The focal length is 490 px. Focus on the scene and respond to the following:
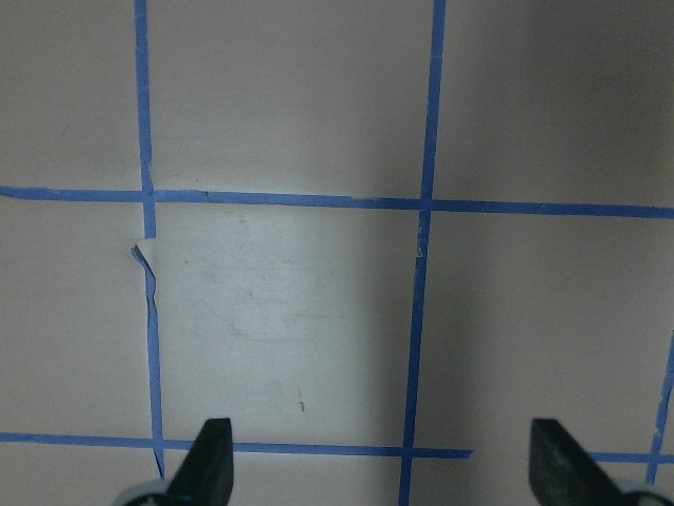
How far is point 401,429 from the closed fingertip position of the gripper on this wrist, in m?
0.332

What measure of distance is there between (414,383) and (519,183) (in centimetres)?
20.5

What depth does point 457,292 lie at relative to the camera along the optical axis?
44.3 centimetres

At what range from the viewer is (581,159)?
1.375 feet

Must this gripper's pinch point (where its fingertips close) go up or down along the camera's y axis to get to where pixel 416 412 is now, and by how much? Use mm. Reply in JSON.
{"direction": "down", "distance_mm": 93}

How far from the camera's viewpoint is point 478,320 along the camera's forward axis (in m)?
0.448

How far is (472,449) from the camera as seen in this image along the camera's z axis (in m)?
0.474

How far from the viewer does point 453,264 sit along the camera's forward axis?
0.437 metres

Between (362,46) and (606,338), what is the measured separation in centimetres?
34.0

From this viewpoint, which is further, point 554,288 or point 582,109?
point 554,288

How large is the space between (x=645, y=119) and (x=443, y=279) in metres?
0.216

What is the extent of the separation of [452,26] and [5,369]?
504mm

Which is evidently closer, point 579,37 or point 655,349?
point 579,37

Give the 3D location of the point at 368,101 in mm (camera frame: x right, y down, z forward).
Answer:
(24, -129, 410)

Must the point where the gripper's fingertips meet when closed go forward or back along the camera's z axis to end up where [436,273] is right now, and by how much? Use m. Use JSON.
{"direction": "forward", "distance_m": 0.279}

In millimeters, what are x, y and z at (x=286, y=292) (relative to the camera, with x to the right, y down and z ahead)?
(-48, 34, 443)

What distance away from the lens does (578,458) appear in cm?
12.0

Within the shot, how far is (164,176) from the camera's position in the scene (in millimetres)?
422

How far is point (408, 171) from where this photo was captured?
42.1 centimetres

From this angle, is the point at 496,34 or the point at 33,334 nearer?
the point at 496,34

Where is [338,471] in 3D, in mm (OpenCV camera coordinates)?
(-1, 212, 479)

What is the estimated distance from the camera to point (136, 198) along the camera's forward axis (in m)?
0.426

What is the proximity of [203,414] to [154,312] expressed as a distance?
0.359 feet

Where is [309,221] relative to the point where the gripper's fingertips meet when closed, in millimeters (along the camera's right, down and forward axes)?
(-40, -87, 270)

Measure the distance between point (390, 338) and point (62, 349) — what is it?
304 mm
